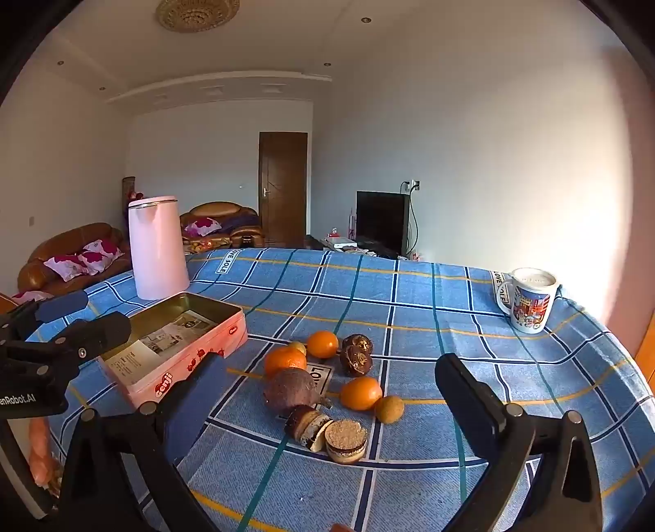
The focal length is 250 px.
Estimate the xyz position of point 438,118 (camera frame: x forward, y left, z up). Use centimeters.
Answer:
(131.2, -72.3, 109.5)

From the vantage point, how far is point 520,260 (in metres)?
0.979

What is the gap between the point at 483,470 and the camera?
0.136 m

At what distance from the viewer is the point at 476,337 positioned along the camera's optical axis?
34.0cm

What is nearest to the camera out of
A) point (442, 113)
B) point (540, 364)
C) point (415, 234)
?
point (540, 364)

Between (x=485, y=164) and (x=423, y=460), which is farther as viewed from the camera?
(x=485, y=164)

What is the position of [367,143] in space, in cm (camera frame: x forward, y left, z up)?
(228.4, -37.6, 141.2)

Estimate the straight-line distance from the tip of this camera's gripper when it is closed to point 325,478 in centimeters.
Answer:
12.0

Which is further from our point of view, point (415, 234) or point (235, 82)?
point (235, 82)

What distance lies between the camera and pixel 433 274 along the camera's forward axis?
483mm

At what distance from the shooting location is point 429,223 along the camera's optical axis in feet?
5.332

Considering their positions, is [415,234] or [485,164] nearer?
[485,164]

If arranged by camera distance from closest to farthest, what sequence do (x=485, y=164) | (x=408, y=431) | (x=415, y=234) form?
(x=408, y=431)
(x=485, y=164)
(x=415, y=234)

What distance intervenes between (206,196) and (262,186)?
1.016 meters

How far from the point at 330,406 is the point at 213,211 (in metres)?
4.021

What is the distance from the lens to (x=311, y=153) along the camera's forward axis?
13.848ft

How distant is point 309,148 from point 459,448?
15.908ft

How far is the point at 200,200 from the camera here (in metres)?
3.764

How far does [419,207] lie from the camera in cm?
169.5

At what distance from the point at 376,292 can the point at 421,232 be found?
141.8 cm

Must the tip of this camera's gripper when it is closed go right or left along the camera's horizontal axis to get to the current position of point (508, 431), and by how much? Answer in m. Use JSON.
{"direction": "right", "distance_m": 0.052}

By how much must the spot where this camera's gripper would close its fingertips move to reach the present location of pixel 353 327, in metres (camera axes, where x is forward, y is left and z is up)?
(0.251, -0.033, -0.033)

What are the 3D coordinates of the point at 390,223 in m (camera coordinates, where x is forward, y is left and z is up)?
(1.784, -0.442, 0.428)

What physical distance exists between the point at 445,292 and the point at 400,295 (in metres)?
0.091

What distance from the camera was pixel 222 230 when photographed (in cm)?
338.4

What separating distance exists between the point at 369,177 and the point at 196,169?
10.175 ft

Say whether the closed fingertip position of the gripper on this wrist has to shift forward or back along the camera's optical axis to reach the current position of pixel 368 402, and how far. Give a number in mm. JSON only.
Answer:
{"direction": "forward", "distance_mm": 87}
